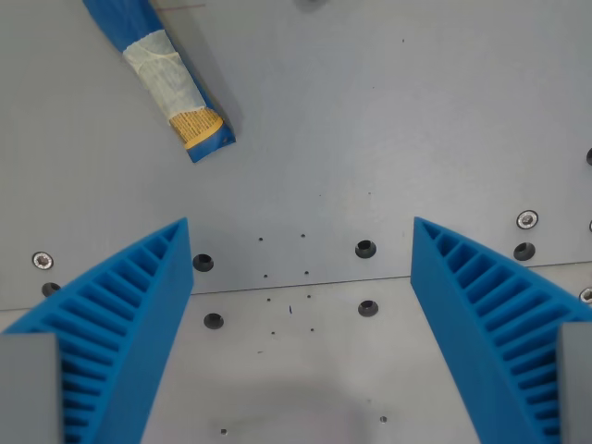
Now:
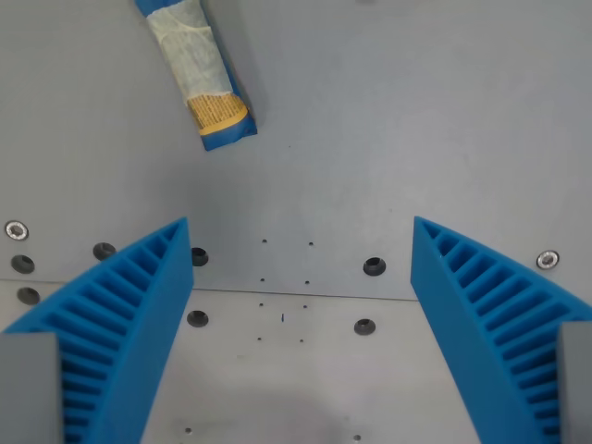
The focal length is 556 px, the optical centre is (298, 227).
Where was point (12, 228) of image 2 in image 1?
[38, 258]
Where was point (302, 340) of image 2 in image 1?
[312, 329]
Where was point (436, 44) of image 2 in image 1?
[380, 37]
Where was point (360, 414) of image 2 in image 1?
[380, 396]
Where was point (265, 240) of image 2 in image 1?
[261, 239]
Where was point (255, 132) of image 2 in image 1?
[234, 140]
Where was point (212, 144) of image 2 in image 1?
[197, 156]
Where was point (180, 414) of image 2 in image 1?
[212, 416]
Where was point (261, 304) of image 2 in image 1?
[268, 300]
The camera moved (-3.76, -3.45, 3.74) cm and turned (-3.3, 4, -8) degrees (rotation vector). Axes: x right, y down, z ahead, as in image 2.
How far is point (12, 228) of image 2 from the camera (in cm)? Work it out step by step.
Same point in image 1: (38, 258)
Lens distortion: small
Without the rotation = (38, 258) rotated by (3.3, -4, 8) degrees = (-11, 186)
Disparity in y = 186 − 228 = -42 px
Pixels from centre = 186 − 227 = -41 px
Depth = (focal length × move down − pixels from centre × move ahead) / disparity = (556 × (-3.45) − (-41) × 3.74) / (-42) = (-1918.2 − (-153.34)) / (-42) = -1764.86 / (-42) = 42.0 cm
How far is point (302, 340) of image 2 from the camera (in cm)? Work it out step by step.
Same point in image 1: (312, 329)
Lens distortion: small
Without the rotation = (312, 329) rotated by (3.3, -4, 8) degrees = (261, 295)
Disparity in y = 295 − 340 = -45 px
Pixels from centre = 295 − 227 = 68 px
Depth = (focal length × move down − pixels from centre × move ahead) / disparity = (556 × (-3.45) − 68 × 3.74) / (-45) = (-1918.2 − 254.32) / (-45) = -2172.52 / (-45) = 48.3 cm
